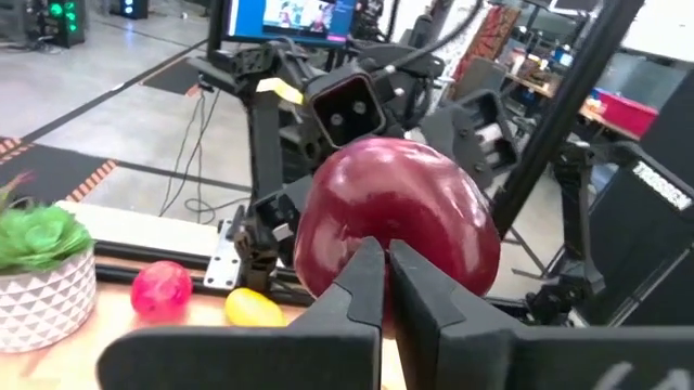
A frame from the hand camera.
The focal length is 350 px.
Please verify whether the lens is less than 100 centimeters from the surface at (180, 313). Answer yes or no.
yes

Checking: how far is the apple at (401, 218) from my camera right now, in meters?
0.114 meters

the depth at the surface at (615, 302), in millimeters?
1975 millimeters

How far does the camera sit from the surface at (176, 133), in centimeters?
278.6 centimeters

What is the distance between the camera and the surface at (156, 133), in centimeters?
269.5 centimeters

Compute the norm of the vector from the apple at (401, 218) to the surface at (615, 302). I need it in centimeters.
245.7 centimeters

